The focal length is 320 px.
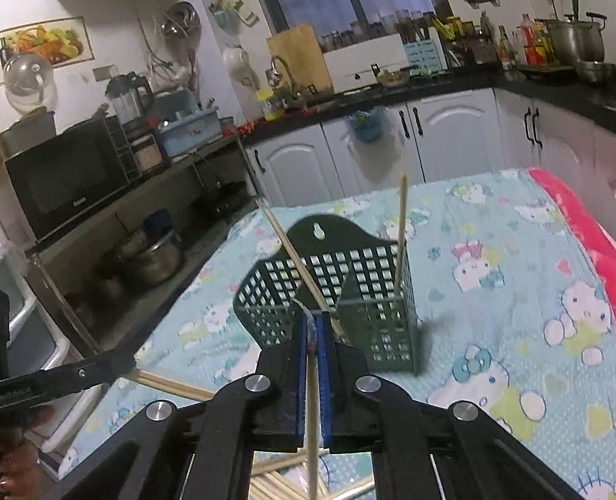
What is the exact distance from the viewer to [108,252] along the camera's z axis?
1.055 metres

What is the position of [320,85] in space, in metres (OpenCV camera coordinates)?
(0.077, -1.009, 1.741)

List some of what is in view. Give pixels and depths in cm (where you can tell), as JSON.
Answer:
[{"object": "black counter", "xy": [570, 81]}, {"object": "microwave", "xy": [63, 178], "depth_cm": 69.7}, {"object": "single chopstick", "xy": [311, 450]}]

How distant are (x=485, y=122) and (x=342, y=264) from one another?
121.9 centimetres

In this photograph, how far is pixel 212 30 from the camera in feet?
4.846

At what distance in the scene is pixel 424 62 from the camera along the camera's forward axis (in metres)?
1.472

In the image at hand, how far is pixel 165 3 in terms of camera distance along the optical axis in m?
1.378

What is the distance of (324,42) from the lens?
1.667m

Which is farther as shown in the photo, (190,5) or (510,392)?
(190,5)

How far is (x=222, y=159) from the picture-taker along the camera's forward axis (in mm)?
1605

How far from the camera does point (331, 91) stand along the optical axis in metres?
1.758

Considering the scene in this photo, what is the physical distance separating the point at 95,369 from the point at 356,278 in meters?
0.261

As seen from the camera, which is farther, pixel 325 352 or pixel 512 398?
pixel 512 398

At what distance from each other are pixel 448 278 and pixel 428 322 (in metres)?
0.085

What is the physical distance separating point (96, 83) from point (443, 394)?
169.5cm

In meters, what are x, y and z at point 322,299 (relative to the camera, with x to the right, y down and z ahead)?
(0.015, 0.051, 0.326)

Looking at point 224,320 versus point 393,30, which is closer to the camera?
point 224,320

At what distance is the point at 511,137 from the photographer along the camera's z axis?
101.7 cm
